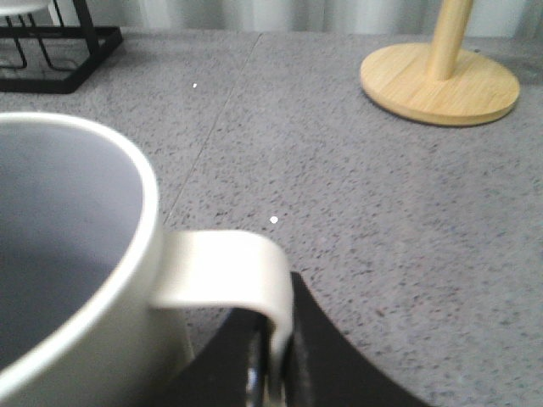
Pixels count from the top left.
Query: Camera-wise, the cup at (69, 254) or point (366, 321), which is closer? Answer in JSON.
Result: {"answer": "cup at (69, 254)"}
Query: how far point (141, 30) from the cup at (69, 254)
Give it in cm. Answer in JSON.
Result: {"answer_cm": 41.2}
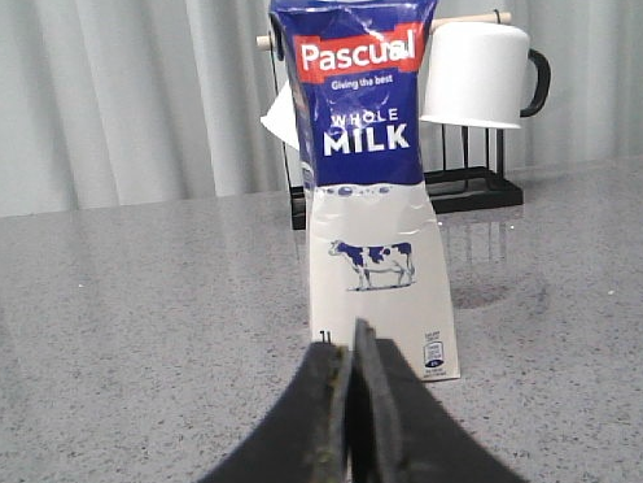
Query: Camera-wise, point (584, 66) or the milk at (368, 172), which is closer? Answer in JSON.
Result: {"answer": "milk at (368, 172)"}
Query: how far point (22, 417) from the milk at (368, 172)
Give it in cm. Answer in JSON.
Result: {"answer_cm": 21.8}
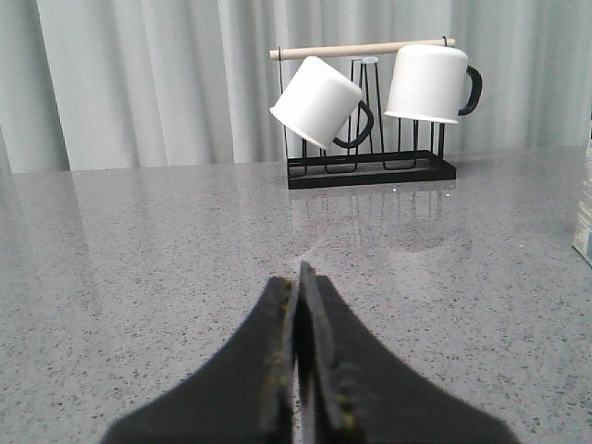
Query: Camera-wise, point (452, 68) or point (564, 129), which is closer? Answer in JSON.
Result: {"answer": "point (452, 68)"}
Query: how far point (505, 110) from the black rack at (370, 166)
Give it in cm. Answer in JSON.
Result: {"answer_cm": 25.3}
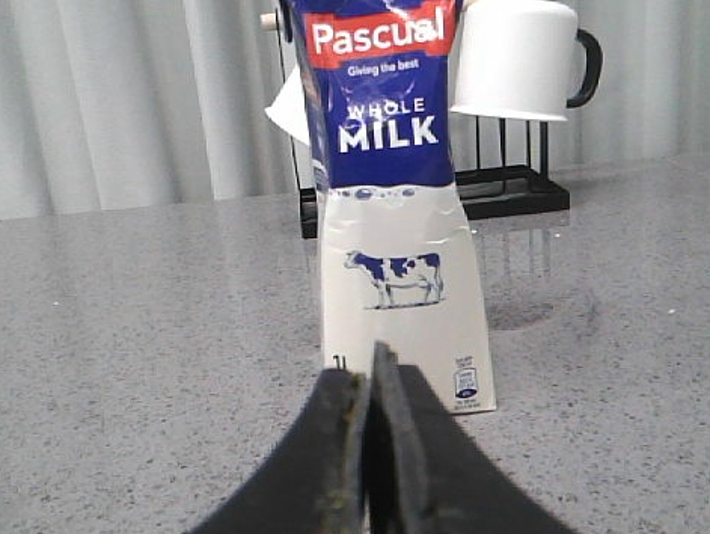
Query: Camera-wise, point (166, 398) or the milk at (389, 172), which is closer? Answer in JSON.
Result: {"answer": "milk at (389, 172)"}
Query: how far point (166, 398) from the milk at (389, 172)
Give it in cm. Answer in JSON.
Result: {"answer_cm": 17.1}
